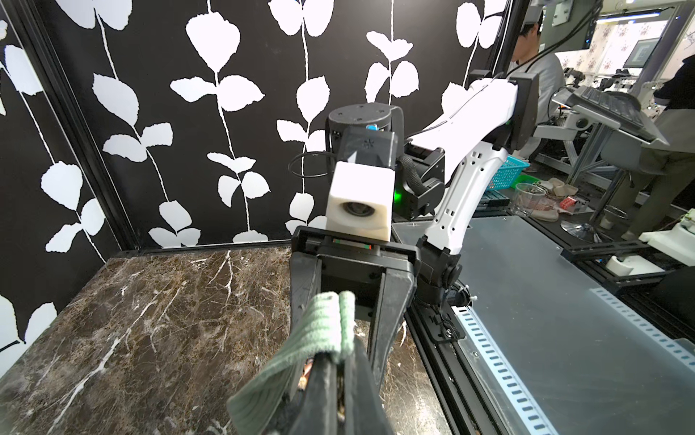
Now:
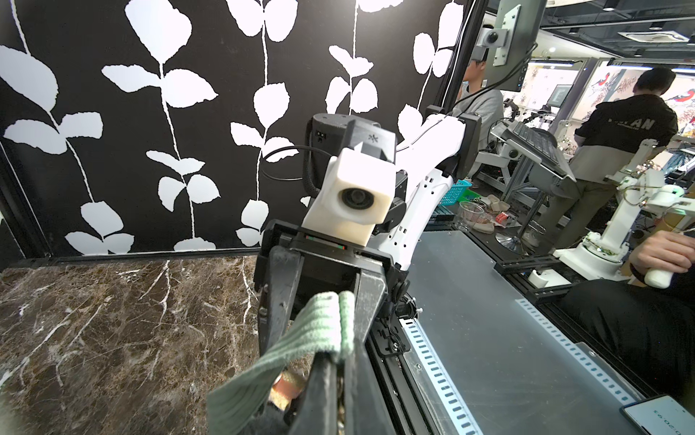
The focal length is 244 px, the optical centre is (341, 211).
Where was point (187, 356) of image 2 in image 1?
[251, 333]
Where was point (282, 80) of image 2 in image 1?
[322, 73]
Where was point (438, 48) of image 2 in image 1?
[484, 16]
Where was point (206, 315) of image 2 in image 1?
[264, 298]
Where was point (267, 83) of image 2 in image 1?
[308, 78]
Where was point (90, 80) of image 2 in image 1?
[162, 95]
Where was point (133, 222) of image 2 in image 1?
[199, 218]
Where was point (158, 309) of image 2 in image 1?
[224, 292]
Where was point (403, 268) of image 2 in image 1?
[453, 252]
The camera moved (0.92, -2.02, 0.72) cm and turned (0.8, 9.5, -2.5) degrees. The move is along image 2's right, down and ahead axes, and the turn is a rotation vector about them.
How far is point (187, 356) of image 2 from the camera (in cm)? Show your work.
In image 1: (251, 333)
Lens distortion: small, but non-square pixels can throw off triangulation
Depth by eye ≈ 43.5 cm
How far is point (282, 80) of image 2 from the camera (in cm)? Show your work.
In image 1: (322, 73)
Lens distortion: small, but non-square pixels can throw off triangulation
Depth by eye ≈ 58.2 cm
